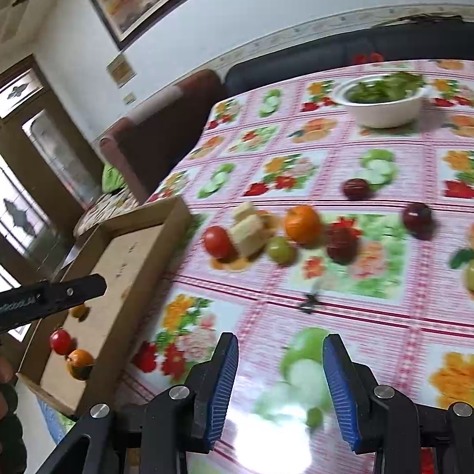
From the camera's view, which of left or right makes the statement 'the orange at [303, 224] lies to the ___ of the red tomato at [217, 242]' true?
right
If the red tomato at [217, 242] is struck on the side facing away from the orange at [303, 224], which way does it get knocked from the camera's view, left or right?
right
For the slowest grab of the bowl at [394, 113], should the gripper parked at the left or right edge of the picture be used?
left
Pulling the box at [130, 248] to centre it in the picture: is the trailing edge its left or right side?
left
